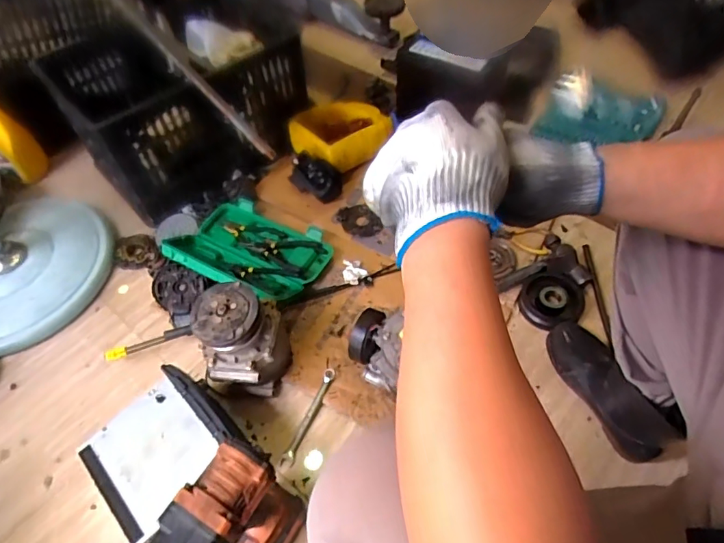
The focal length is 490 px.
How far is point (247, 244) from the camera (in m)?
0.97
